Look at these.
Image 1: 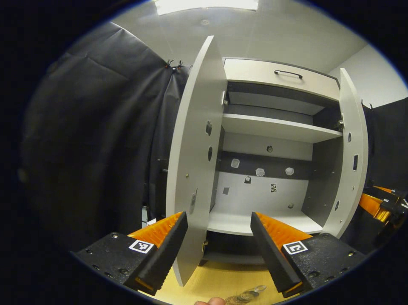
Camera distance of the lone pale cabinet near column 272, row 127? About 17.6 inches.
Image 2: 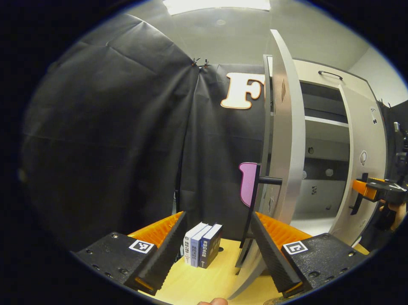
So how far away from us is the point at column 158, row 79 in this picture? About 19.3 inches.
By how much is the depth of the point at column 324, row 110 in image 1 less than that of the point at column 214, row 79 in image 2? 13.3 inches.
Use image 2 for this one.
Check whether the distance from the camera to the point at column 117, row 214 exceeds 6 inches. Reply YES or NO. YES.
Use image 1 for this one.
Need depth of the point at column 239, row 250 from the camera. About 17.2 inches.
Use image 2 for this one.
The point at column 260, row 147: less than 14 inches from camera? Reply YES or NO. NO.
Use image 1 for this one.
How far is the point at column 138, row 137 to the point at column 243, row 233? About 26.2 inches.
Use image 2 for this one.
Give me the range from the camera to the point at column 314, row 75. About 11.1 inches.
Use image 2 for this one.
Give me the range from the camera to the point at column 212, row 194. About 27.2 inches.
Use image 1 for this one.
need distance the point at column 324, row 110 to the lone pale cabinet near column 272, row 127 About 12.7 inches.
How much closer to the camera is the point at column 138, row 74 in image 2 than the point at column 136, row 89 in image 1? 6.6 inches.
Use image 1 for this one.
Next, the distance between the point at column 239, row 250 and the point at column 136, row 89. About 39.3 inches.
